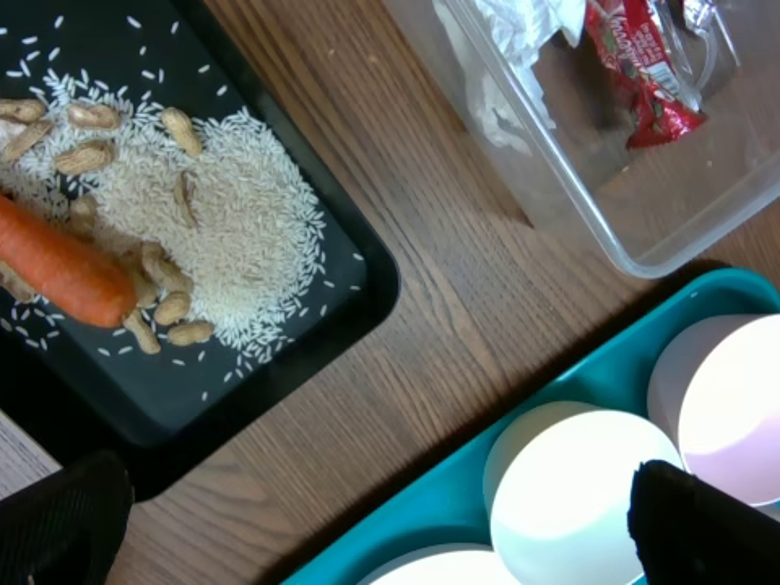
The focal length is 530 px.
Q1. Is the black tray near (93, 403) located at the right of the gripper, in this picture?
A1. no

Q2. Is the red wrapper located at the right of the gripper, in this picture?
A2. yes

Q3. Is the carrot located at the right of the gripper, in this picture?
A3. no

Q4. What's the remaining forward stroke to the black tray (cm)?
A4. Looking down the gripper's axis, the fingertips are behind the black tray by 15.7 centimeters.

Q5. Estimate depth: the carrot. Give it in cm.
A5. The carrot has a depth from the camera of 23.6 centimeters.

